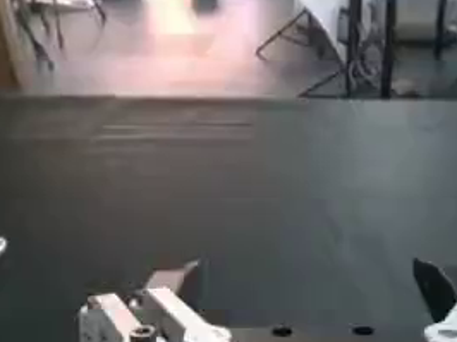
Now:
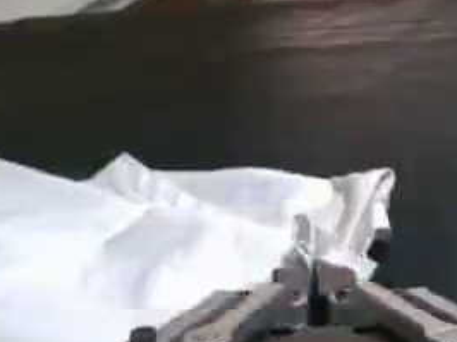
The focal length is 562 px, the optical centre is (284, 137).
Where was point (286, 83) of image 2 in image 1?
out of view
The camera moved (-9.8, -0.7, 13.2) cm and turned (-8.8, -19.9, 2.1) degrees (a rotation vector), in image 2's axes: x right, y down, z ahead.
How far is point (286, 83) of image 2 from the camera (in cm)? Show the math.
In image 1: out of view, so can't triangulate
Estimated depth ≈ 42.0 cm
